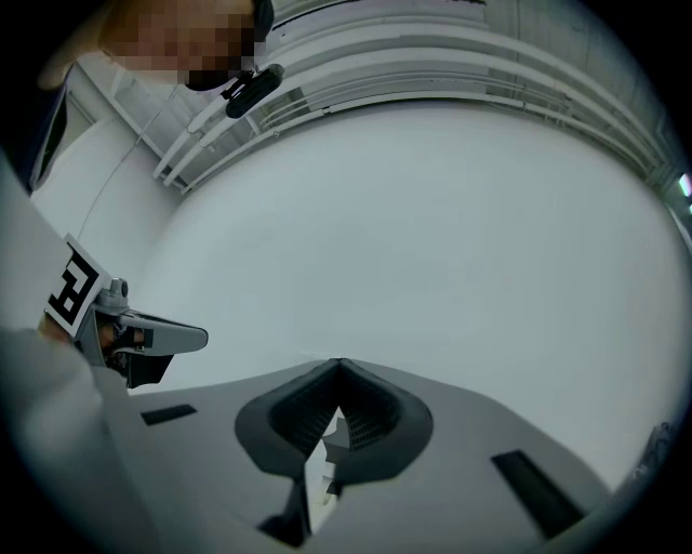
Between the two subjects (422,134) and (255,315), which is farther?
(422,134)

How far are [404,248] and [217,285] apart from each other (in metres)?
0.532

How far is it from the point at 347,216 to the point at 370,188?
116mm

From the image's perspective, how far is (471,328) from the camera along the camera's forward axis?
0.720 ft

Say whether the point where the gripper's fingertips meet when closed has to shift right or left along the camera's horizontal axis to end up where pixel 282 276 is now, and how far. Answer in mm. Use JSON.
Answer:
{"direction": "left", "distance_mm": 141}

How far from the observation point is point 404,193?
0.374 m

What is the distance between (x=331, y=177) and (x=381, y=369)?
547 millimetres

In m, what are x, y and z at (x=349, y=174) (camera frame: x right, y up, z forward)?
(0.011, 0.329, 0.469)

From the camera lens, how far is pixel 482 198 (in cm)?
30.8

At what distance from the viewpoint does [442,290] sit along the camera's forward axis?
25.8cm

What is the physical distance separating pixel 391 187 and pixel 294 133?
1.060 meters

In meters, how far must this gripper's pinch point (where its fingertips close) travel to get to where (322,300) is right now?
0.210

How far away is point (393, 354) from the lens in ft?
0.786

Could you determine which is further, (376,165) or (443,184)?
(376,165)

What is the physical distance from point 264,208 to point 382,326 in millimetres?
551

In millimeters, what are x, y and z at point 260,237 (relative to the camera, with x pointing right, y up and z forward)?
(-262, 124, 455)

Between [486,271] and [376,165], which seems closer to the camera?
[486,271]

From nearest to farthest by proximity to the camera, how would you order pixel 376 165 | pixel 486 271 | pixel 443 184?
pixel 486 271 → pixel 443 184 → pixel 376 165

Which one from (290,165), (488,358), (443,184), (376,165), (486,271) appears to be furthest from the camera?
(290,165)

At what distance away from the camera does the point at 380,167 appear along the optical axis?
45.0cm

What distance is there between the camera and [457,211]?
312 mm

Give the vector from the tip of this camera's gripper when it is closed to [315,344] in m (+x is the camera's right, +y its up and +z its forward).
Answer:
(-0.049, -0.067, 0.174)

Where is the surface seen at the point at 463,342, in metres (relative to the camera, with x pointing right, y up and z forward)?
(0.184, -0.101, 0.216)

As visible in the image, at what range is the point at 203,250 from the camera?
0.552m

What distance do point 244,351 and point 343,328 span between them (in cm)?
23.4

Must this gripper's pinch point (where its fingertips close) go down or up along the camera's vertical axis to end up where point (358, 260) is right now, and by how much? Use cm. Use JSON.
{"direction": "up", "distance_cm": 8.9}

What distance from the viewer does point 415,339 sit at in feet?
0.786
